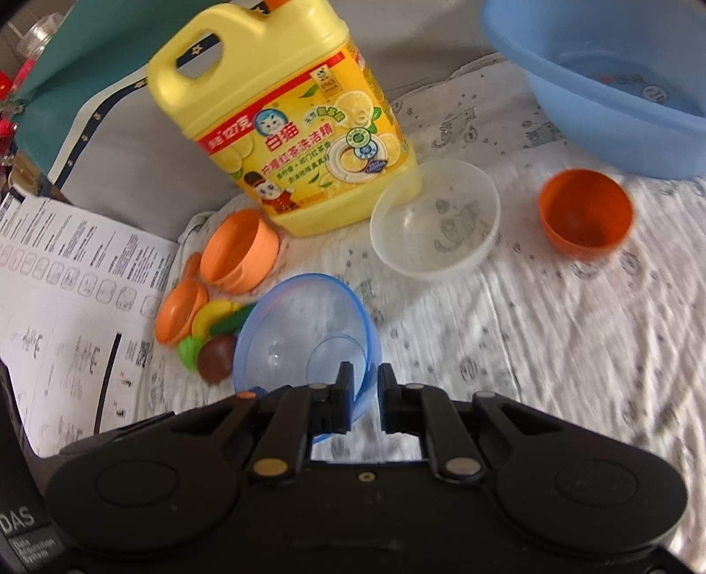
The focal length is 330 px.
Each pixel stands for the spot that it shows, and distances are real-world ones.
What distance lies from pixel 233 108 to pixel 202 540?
238mm

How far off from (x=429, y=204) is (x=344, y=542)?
25.7 cm

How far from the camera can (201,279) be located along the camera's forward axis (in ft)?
1.239

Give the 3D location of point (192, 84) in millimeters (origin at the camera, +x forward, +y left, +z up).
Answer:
(185, 131, 156)

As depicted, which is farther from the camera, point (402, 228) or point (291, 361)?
point (402, 228)

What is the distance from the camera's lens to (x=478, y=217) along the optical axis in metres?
0.235

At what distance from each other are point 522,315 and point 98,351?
0.555 m

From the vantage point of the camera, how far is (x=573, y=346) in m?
0.167

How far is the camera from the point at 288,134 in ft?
0.699

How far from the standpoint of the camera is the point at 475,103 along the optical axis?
271mm

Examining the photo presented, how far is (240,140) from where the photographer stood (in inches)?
8.48

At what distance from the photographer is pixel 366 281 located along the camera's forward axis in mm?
260

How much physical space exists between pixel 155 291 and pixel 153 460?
0.544m

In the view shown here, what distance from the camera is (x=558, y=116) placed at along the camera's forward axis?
0.665 feet

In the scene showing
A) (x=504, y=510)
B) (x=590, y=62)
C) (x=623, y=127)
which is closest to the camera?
(x=504, y=510)

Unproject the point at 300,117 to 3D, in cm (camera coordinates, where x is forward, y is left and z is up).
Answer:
(20.2, 4.5, 12.0)

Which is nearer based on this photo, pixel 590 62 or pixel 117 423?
pixel 590 62

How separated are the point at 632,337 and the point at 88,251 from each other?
733 mm

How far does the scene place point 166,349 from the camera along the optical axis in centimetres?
36.0

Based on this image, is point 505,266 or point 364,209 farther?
point 364,209

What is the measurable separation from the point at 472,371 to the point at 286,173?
200mm

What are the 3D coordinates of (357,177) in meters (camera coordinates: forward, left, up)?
(0.250, 0.006, 0.090)

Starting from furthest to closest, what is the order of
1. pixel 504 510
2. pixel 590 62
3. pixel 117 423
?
pixel 117 423 → pixel 590 62 → pixel 504 510
